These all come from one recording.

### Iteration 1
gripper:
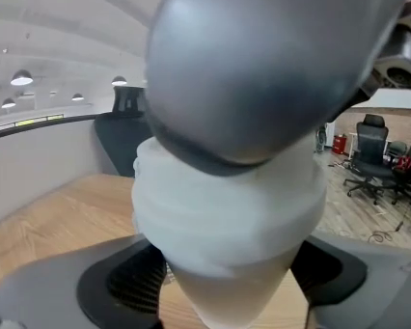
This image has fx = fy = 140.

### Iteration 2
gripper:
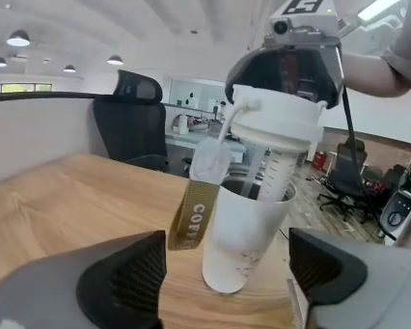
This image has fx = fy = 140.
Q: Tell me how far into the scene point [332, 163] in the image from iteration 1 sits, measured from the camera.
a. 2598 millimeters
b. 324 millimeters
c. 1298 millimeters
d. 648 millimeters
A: a. 2598 millimeters
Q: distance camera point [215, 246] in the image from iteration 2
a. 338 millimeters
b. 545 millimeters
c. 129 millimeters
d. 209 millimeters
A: c. 129 millimeters
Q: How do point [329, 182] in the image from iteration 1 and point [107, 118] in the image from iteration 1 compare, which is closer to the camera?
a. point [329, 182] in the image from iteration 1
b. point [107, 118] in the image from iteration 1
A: b. point [107, 118] in the image from iteration 1
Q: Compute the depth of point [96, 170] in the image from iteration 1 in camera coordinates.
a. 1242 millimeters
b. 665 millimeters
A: b. 665 millimeters
